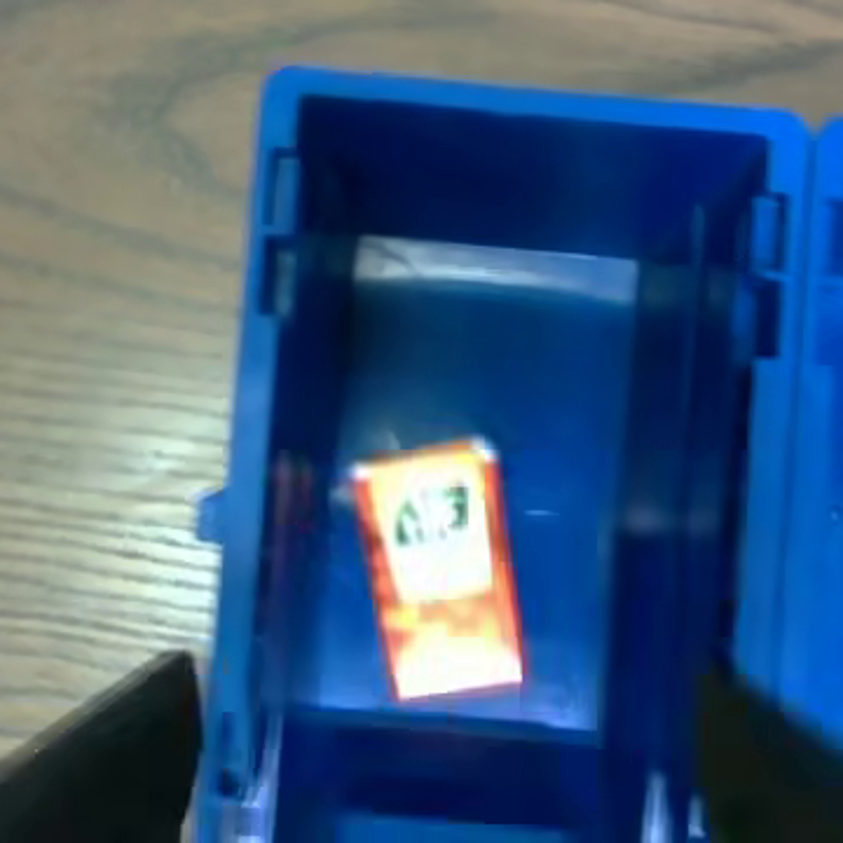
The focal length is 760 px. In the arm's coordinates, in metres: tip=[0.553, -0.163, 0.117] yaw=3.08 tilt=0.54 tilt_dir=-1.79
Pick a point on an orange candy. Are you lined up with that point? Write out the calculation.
Orange candy: at (443, 602)
Spot straight below the gripper: (421, 598)
Error right in the image ≈ 0.006 m
Error up in the image ≈ -0.001 m
Image right, in the arm's axes = (cos(yaw), sin(yaw)) = (cos(3.08), sin(3.08)) = (-0.998, 0.062)
Image up, in the arm's axes = (-sin(yaw), cos(yaw)) = (-0.062, -0.998)
Move = error right · image right + error up · image up = 0.006 · (-0.998, 0.062) + (-0.001) · (-0.062, -0.998) = (-0.006, 0.001) m
Goal = tip + move = (0.553, -0.163) + (-0.006, 0.001) = (0.547, -0.162) m
Distance to move = √((-0.006)² + 0.001²) = 0.006 m
Lined up (within 0.02 m)? 0.006 < 0.02, so yes
